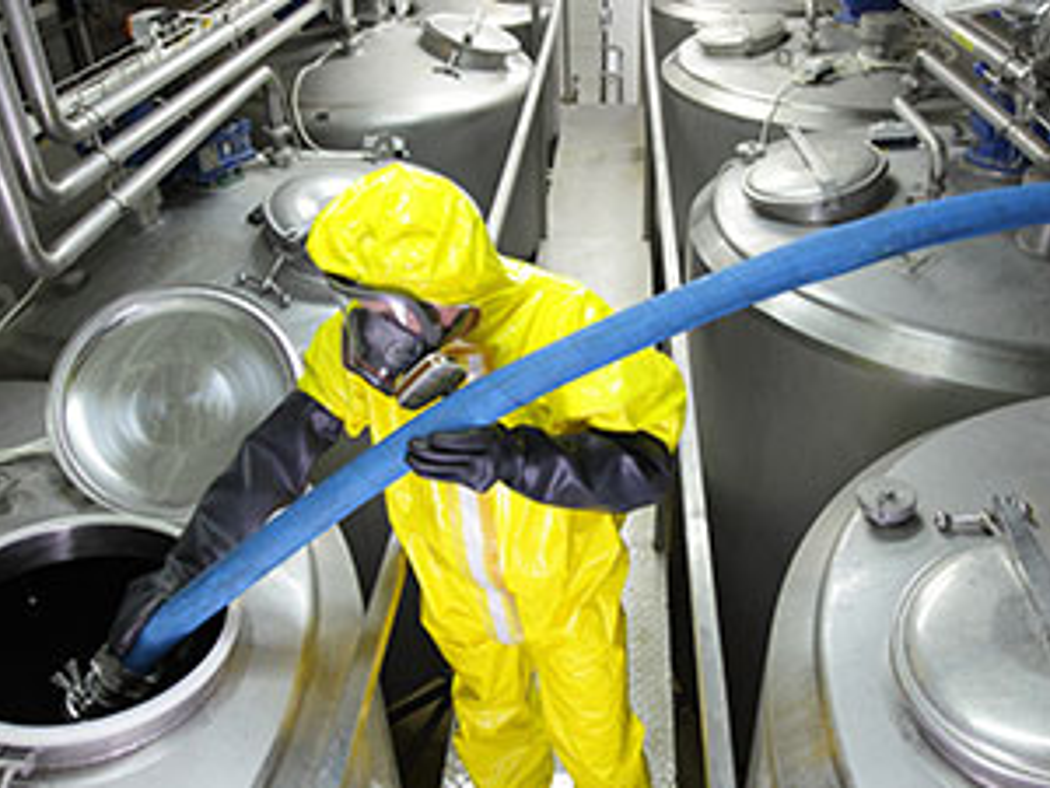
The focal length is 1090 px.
### From the image, estimate how long the full-face respirator mask really is. (in m)
0.21

### Depth estimate for the full-face respirator mask, please. (in m)
1.44

